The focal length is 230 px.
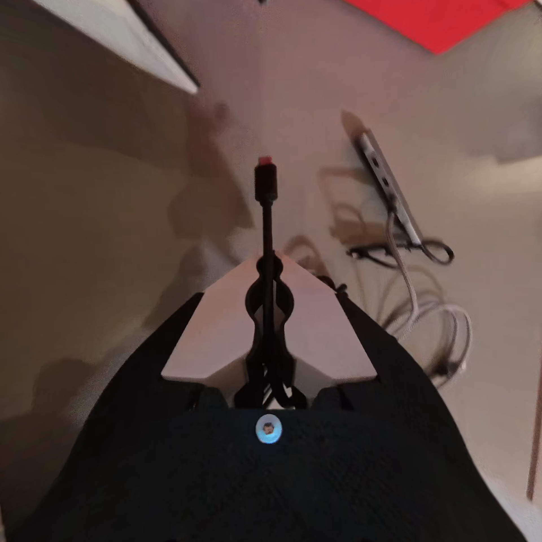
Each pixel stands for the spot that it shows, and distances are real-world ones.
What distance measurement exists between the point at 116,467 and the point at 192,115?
0.170 metres

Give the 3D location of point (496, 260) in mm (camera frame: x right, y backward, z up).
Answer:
(265, -267, 12)

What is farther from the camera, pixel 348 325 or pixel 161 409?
pixel 348 325

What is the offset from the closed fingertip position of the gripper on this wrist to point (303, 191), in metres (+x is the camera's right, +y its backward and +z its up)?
(0.025, -0.022, 0.047)

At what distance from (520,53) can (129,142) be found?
400 millimetres

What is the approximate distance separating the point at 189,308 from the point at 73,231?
0.318ft

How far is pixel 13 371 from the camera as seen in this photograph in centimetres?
12.5

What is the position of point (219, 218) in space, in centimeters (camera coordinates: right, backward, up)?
(-3.5, -15.6, 3.6)

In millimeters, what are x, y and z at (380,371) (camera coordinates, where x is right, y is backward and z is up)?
(32, -66, -29)

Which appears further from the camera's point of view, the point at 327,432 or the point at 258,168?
the point at 258,168

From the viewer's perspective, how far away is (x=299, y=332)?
7.8 cm

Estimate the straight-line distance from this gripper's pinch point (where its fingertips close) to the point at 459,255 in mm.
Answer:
223

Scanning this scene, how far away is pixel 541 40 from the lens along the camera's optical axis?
0.254m

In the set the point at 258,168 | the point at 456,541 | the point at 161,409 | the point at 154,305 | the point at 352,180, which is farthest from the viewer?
the point at 352,180

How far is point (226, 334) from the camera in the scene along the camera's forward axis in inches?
3.06

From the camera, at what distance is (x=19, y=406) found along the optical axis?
0.128 m

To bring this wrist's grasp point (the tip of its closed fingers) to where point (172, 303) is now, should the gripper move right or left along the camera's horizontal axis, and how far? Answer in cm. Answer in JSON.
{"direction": "left", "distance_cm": 6.5}

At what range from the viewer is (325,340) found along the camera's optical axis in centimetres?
7.6

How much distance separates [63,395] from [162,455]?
0.139 m

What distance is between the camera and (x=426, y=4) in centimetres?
16.8

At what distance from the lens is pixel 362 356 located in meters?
0.070

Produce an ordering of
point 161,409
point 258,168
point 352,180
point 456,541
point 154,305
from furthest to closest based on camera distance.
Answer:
point 352,180 → point 154,305 → point 258,168 → point 161,409 → point 456,541

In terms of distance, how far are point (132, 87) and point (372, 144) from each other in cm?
16.6

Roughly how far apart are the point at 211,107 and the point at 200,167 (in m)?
0.039

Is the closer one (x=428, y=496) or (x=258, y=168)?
(x=428, y=496)

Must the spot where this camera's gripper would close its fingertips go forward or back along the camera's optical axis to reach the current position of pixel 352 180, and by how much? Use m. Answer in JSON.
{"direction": "forward", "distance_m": 0.036}

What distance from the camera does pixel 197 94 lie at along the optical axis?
0.143 meters
